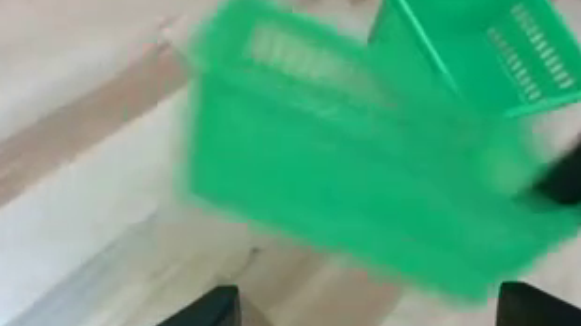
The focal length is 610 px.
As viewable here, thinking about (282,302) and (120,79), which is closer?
(282,302)

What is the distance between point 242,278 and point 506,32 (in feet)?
0.99

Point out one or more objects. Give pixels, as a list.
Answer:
- lifted basket (345, 173)

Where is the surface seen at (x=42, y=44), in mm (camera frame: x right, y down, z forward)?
(-132, -63, 334)

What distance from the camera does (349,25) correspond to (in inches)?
17.64

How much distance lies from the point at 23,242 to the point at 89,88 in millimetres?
94

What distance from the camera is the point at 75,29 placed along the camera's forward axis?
1.142 ft

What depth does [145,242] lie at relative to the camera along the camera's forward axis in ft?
0.99

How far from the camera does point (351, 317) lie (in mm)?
327

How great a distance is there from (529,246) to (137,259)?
0.18 m

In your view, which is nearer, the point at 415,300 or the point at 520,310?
the point at 520,310

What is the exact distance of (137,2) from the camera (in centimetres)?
37.7

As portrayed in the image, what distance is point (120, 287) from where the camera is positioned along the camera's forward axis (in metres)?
0.28

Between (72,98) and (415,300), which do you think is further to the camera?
(415,300)

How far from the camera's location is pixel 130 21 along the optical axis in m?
0.37

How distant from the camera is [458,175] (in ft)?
0.69

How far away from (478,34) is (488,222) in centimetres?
30.7

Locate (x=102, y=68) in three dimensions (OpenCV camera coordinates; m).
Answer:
(-0.103, -0.051, 0.342)
